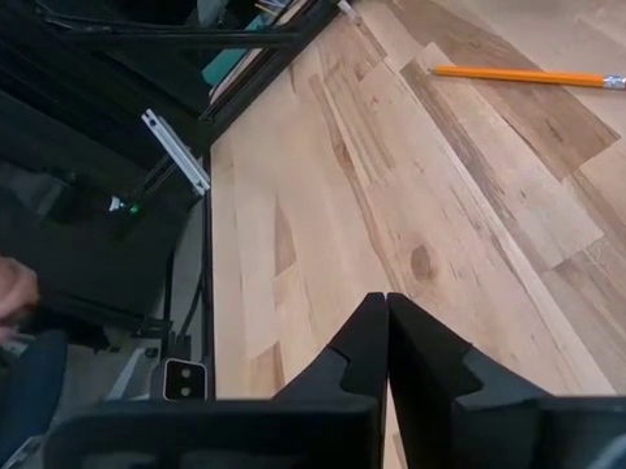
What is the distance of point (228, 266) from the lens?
516 millimetres

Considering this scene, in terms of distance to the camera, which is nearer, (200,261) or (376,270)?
(376,270)

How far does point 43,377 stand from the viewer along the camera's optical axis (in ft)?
6.237

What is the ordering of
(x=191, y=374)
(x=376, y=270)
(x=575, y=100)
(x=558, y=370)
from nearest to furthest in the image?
(x=558, y=370), (x=575, y=100), (x=376, y=270), (x=191, y=374)

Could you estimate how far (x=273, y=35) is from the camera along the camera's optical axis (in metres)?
0.622

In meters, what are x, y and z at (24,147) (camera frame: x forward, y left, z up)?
(2.314, 1.486, 0.448)

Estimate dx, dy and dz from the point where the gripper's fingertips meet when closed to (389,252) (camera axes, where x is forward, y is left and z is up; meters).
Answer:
(0.235, -0.042, 0.005)

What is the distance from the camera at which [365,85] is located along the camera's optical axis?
0.475 meters

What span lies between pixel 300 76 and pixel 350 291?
373 millimetres

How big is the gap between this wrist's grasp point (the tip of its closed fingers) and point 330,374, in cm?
4.6

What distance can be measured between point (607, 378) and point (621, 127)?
0.504 feet

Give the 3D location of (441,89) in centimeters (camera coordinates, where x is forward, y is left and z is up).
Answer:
(38.2, -11.8, 13.4)

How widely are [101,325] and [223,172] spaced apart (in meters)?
2.283

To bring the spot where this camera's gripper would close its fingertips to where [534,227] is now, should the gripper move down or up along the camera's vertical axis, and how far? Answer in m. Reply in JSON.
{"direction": "up", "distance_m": 0.024}

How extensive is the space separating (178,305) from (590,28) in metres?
2.548

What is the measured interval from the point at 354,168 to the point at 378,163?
3.3 centimetres

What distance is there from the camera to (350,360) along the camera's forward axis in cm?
6.9

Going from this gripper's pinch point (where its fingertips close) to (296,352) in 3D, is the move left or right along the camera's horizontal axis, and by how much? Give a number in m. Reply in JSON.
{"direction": "left", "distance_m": 0.034}

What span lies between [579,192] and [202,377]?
1.202 feet

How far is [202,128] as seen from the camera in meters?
0.716

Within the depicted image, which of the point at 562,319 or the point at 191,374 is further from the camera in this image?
the point at 191,374

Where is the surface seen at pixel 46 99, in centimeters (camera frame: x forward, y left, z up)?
(248.9, 148.1, 75.3)

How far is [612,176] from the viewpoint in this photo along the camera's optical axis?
239mm

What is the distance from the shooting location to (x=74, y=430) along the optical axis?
37 mm

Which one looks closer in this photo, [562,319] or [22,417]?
[562,319]

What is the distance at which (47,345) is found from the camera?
79.27 inches

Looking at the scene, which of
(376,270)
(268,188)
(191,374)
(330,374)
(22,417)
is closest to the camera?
(330,374)
